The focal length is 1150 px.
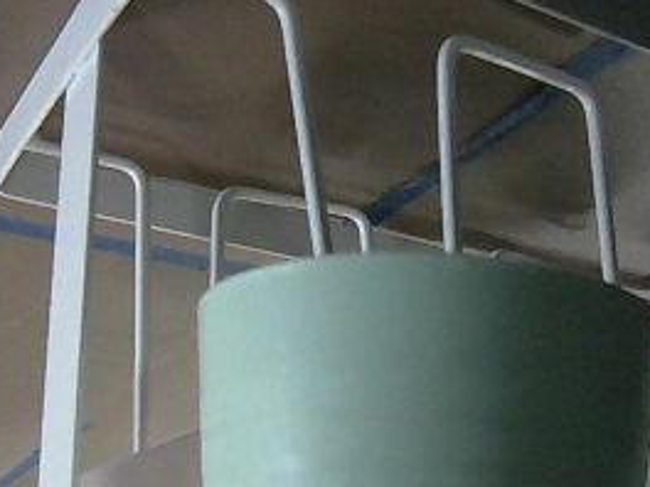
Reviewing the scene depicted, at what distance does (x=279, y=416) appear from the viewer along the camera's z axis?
0.160 meters

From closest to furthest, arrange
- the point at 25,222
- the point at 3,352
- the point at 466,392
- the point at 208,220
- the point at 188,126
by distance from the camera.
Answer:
the point at 466,392
the point at 188,126
the point at 208,220
the point at 25,222
the point at 3,352

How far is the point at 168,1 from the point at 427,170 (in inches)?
3.79

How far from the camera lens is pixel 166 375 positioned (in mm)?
476

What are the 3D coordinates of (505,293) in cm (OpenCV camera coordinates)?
(2.5, 0.7, 15.5)

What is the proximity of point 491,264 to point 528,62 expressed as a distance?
98 millimetres

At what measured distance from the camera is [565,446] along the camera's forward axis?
0.502 feet

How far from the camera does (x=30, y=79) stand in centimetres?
26.9

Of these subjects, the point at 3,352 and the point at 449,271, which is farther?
the point at 3,352

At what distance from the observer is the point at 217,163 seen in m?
0.307

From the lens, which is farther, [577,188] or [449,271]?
[577,188]

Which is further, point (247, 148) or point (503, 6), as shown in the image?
point (247, 148)

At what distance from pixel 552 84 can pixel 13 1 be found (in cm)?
11.3

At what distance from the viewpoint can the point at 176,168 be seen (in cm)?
31.0

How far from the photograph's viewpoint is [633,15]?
0.230m

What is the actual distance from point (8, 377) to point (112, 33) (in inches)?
10.23

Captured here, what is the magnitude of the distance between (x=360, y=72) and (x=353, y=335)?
120 millimetres

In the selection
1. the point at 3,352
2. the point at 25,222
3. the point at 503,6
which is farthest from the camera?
the point at 3,352

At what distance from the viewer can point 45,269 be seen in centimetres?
37.2

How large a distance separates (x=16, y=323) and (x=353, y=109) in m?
0.191

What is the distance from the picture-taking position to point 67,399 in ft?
0.680

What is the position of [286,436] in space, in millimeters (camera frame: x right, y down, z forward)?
(-5, 27, 158)

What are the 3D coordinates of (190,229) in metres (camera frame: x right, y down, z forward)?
(-0.036, -0.003, 0.314)
